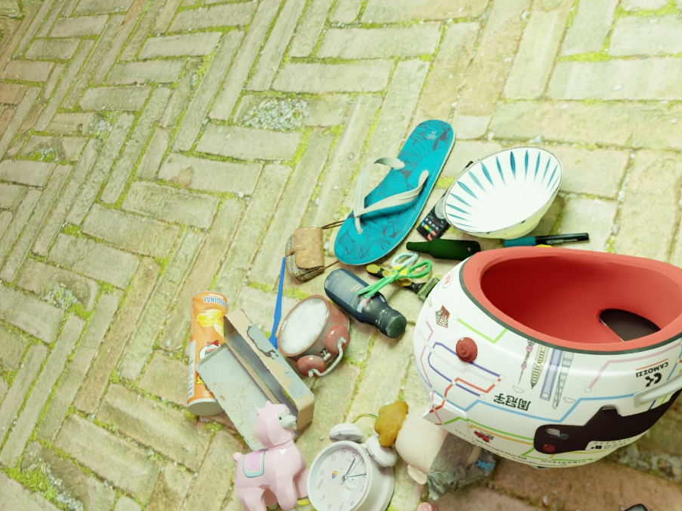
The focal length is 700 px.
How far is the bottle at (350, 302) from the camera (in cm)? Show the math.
Edge pixels: (327, 276), (403, 333)
Physical size parallel to the image plane ≈ 14.7 cm
Apparent size = √((403 − 327)² + (333 − 276)²) = 95 px
Depth = focal length × physical size ÷ apparent size = 700 × 14.7 ÷ 95 = 108.3 cm
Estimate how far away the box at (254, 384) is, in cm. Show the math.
Edge pixels: (224, 316), (306, 427)
Physical size parallel to the image plane ≈ 21.5 cm
Apparent size = √((306 − 224)² + (427 − 316)²) = 138 px
Depth = focal length × physical size ÷ apparent size = 700 × 21.5 ÷ 138 = 109.1 cm
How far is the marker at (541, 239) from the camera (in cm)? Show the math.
Edge pixels: (503, 242), (589, 237)
Physical size parallel to the image plane ≈ 12.1 cm
Apparent size = √((589 − 503)² + (242 − 237)²) = 86 px
Depth = focal length × physical size ÷ apparent size = 700 × 12.1 ÷ 86 = 98.5 cm
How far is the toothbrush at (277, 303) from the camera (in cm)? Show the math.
Edge pixels: (284, 258), (272, 345)
Physical size parallel to the image plane ≈ 15.2 cm
Apparent size = √((284 − 272)² + (345 − 258)²) = 88 px
Depth = focal length × physical size ÷ apparent size = 700 × 15.2 ÷ 88 = 120.9 cm
